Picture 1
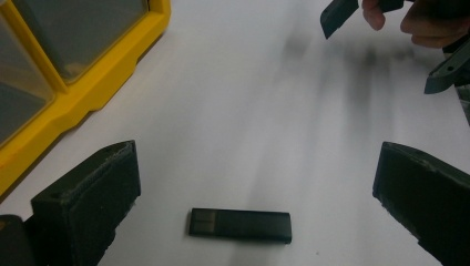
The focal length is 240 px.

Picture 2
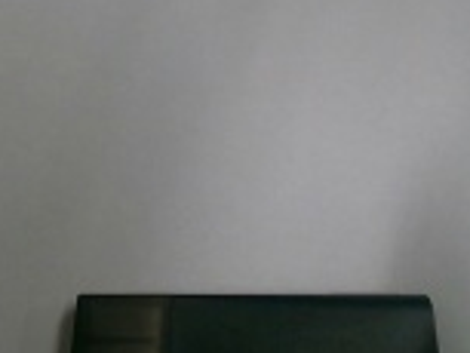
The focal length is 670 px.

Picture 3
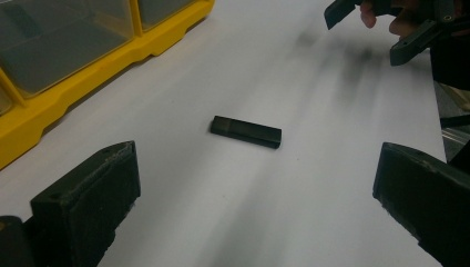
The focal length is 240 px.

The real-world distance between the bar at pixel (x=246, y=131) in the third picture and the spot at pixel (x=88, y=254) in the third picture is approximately 157 mm.
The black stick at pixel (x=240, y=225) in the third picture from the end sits 143 mm from the camera.
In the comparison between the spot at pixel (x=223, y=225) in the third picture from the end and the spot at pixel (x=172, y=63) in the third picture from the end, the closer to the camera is the spot at pixel (x=223, y=225) in the third picture from the end.
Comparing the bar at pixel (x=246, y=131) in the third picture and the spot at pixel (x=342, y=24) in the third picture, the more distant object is the spot at pixel (x=342, y=24) in the third picture.
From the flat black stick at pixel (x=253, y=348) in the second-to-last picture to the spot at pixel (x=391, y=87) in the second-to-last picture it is 66 mm.
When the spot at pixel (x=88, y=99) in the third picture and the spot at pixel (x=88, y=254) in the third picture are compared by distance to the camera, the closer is the spot at pixel (x=88, y=254) in the third picture.
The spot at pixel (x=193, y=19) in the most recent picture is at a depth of 302 mm.
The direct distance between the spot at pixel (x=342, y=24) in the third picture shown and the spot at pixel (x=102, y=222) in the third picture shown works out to 436 mm.
